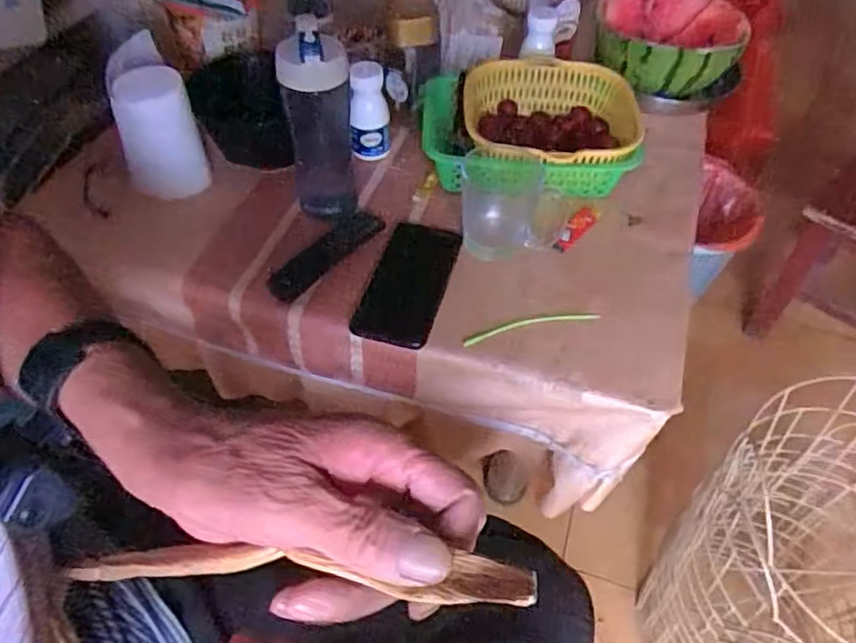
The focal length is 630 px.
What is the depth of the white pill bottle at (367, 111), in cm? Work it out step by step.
Opposite edges: (370, 60), (370, 161)
True size across the view ≈ 11.9 cm
Apparent size = 161 - 60 = 101 px
Distance = focal length · true size / apparent size = 630 · 11.9 / 101 = 74.2 cm
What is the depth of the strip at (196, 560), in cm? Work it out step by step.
Opposite edges: (71, 566), (537, 578)
True size across the view ≈ 20.3 cm
Apparent size = √((537 - 71)² + (578 - 566)²) = 466 px
Distance = focal length · true size / apparent size = 630 · 20.3 / 466 = 27.4 cm
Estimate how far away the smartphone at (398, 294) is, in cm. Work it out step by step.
Opposite edges: (427, 226), (383, 343)
True size across the view ≈ 13.0 cm
Apparent size = √((427 - 383)² + (343 - 226)²) = 125 px
Distance = focal length · true size / apparent size = 630 · 13.0 / 125 = 65.5 cm
